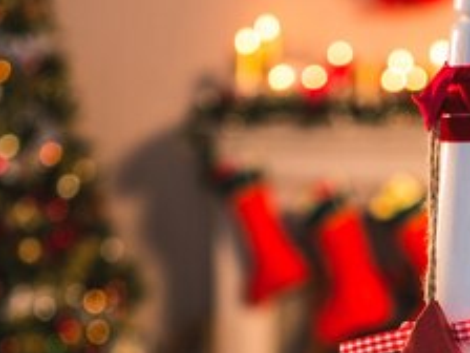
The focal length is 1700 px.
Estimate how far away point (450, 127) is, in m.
0.901
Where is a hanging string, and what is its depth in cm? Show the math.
Pixel: (433, 213)
Edges: (431, 301), (435, 129)
Size in the image = sqrt((435 - 431)^2 + (301 - 129)^2) = 172 px
Actual size: about 9.5 cm
Distance = focal length * actual size / size in the image = 1700 * 9.5 / 172 = 93.9 cm
